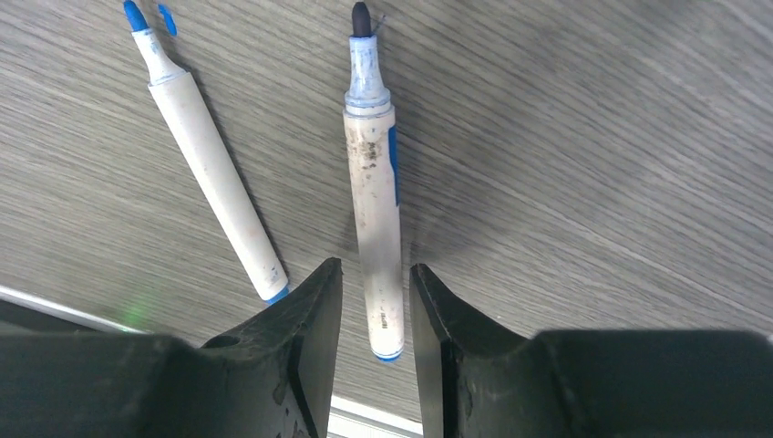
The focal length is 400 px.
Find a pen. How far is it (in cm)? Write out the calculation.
Position in the image: (175, 93)
Endpoints: (185, 159), (222, 140)
Size in pixels = sqrt((222 - 185)^2 + (159 - 140)^2) = 42 px
Real size ≈ 1.3 cm
Distance from the camera = focal length * real size / size in pixels = 400 * 1.3 / 42 = 12.4 cm
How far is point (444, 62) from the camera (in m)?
0.110
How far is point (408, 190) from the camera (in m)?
0.136
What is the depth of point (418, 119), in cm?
12.0
